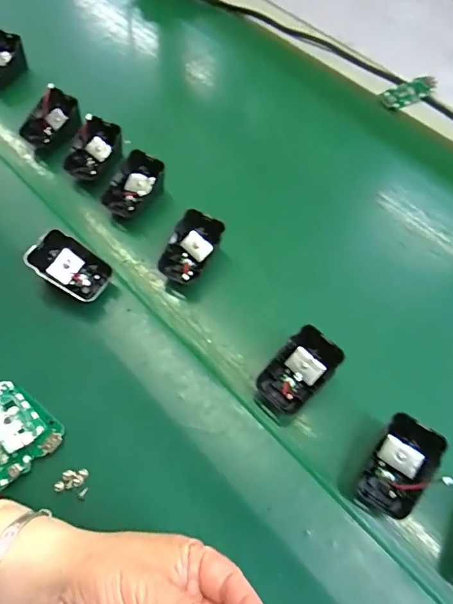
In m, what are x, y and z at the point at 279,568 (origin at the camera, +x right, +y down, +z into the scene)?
(0.038, 0.189, 0.313)

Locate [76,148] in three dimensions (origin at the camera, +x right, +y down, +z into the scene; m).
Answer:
(-0.163, -0.167, 0.478)

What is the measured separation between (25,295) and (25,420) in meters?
0.122

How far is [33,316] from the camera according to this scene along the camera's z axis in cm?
40.3

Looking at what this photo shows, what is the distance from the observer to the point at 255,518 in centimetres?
32.8

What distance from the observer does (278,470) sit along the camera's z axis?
0.342 metres

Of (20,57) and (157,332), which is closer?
(157,332)

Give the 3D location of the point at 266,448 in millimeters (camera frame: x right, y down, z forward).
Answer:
(32, 116, 349)

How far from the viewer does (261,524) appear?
0.326 meters

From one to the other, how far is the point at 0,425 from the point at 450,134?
0.571m

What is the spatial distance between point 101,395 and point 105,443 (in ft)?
0.130

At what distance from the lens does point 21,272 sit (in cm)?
42.2

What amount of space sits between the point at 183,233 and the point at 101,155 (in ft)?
0.467

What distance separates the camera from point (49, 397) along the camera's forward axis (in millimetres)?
369

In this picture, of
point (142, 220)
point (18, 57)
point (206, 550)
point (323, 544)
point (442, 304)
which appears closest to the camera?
point (206, 550)

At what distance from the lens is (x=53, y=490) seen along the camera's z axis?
1.096ft

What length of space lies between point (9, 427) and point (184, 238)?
0.726 ft

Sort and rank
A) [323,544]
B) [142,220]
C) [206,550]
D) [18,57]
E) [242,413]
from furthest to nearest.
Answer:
[18,57] > [142,220] > [242,413] > [323,544] > [206,550]

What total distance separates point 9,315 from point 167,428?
0.598 ft

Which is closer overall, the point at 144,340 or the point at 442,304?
the point at 144,340

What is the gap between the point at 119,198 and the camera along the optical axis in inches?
17.89

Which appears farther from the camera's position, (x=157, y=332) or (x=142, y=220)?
(x=142, y=220)

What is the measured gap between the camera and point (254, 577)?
0.312m
